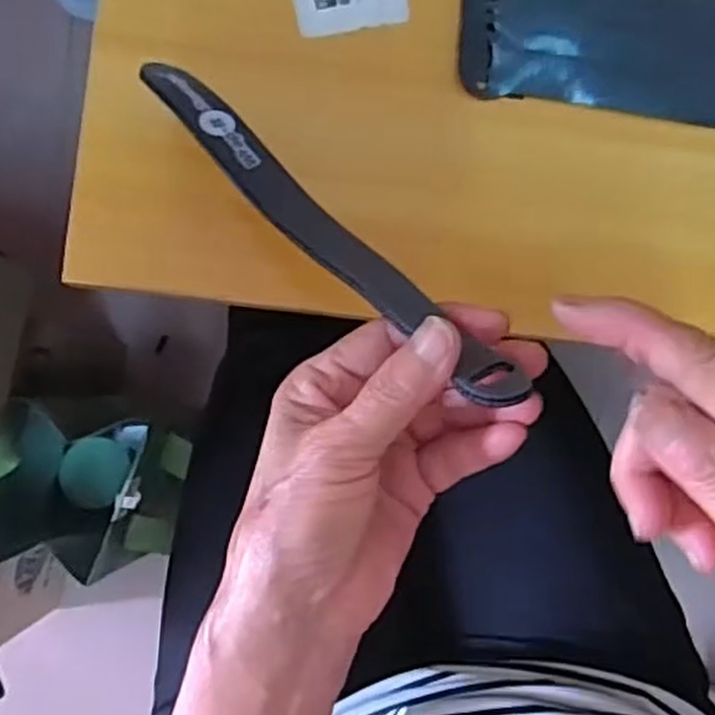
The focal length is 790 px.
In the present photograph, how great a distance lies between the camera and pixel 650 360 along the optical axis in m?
0.219

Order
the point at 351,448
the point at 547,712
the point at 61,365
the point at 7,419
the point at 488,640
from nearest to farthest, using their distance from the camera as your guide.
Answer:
the point at 351,448 → the point at 547,712 → the point at 488,640 → the point at 7,419 → the point at 61,365

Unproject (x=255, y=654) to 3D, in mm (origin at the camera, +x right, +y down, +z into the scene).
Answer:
(-32, 94, 251)

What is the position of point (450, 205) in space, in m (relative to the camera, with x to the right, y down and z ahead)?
(0.042, -0.069, 0.362)

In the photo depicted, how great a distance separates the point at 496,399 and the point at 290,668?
4.35 inches

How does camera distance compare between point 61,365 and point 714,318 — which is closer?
point 714,318

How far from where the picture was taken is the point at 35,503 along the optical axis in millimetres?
689

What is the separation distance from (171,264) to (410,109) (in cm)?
12.6

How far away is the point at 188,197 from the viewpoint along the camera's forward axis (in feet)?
1.134

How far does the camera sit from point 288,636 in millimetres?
251

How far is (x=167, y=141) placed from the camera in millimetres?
342

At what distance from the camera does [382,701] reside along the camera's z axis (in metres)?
0.401

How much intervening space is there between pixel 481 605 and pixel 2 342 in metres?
0.342

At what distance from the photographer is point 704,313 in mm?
358

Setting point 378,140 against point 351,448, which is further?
point 378,140

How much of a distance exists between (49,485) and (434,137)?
0.511m

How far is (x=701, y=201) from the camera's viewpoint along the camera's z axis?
351 mm

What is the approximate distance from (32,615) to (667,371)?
2.335 feet

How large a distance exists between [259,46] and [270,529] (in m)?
0.218

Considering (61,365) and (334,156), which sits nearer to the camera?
(334,156)

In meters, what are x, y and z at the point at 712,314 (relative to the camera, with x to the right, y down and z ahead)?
(0.166, -0.020, 0.360)

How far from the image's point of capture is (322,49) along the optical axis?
360 mm

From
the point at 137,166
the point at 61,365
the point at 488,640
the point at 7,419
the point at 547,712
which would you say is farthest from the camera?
the point at 61,365
